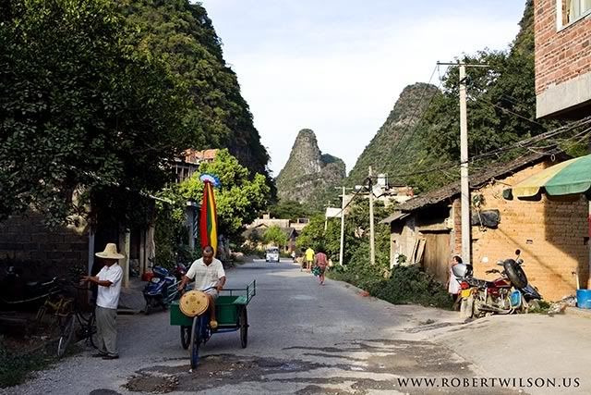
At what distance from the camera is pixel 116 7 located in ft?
48.3

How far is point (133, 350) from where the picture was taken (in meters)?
10.5

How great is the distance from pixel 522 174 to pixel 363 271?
48.7 feet

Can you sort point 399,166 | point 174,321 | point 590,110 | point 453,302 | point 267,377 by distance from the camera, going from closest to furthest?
point 267,377 → point 174,321 → point 590,110 → point 453,302 → point 399,166

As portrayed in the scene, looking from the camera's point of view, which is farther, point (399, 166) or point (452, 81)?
point (399, 166)

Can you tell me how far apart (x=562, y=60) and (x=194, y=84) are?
4843cm

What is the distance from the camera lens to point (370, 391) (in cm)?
749

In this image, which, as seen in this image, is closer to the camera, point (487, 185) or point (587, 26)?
point (587, 26)

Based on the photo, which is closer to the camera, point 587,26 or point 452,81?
point 587,26

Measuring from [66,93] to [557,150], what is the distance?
14.1m

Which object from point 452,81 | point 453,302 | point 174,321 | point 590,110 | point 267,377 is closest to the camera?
point 267,377

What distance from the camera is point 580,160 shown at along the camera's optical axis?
11836 mm

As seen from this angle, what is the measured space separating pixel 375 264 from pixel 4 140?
2615 cm

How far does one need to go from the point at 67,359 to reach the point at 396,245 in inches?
844

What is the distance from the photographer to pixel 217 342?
441 inches

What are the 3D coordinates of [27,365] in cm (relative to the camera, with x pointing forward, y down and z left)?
(853, 227, 362)

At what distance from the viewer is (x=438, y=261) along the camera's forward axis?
72.0 feet

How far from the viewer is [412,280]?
68.8 feet

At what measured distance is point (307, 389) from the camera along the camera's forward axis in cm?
756

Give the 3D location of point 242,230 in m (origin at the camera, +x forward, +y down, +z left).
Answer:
(50.69, 2.66, 4.26)

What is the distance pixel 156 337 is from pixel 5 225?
18.7 ft

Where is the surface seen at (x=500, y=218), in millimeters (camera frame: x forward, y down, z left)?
(19344, 650, -6256)

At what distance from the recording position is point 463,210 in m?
17.8
